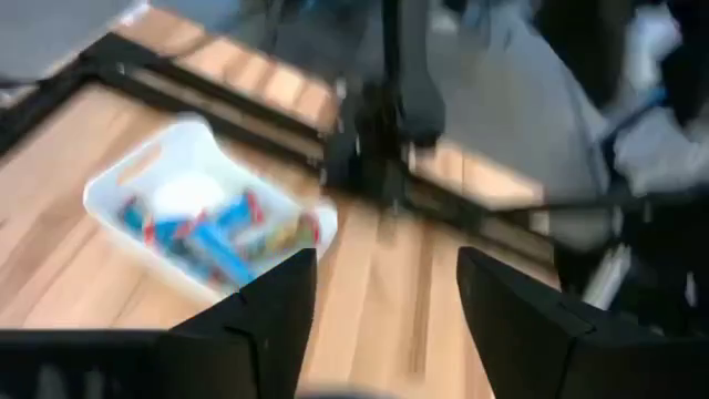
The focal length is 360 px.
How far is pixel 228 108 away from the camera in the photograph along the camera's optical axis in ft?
1.60

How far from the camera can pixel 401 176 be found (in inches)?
18.62

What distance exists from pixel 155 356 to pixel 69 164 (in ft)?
1.45

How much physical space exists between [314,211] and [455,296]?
234 mm

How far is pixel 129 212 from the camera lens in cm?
33.6

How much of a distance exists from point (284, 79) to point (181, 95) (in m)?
0.16

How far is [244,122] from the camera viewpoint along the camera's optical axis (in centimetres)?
48.4

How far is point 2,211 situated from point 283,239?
0.831 ft

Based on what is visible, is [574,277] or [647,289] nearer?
[574,277]

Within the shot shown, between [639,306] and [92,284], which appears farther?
[639,306]

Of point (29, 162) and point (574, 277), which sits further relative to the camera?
point (574, 277)

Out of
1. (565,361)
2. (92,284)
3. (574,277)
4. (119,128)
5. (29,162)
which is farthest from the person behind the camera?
(574,277)

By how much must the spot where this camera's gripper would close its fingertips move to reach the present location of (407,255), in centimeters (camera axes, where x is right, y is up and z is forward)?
(5.7, -5.1, 37.1)

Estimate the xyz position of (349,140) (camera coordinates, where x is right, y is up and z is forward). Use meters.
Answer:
(-0.010, 0.085, 0.484)

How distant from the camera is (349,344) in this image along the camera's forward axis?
1.263ft

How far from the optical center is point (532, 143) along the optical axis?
223.3cm

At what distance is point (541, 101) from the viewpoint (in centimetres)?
261.9

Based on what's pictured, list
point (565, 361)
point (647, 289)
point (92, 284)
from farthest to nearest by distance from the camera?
point (647, 289)
point (92, 284)
point (565, 361)

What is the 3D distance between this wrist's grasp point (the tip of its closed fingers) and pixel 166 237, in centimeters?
29.2

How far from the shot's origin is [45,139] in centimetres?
37.5

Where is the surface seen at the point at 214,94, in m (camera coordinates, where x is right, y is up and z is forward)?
(-0.196, 0.149, 0.490)

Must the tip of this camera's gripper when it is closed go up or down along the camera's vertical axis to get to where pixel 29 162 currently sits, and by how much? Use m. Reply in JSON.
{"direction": "up", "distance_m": 0.060}

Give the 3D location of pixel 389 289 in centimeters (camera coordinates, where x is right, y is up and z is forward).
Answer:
(4.0, -10.6, 44.1)

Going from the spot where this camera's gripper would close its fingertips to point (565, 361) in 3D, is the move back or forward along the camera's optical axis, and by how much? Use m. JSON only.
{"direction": "back", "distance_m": 0.049}

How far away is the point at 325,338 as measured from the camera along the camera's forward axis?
1.241 feet

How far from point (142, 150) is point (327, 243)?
197mm

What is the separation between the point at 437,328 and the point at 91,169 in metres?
0.43
